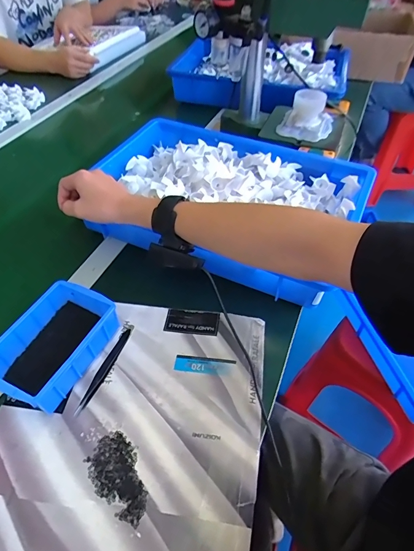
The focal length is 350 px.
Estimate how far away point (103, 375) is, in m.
0.43
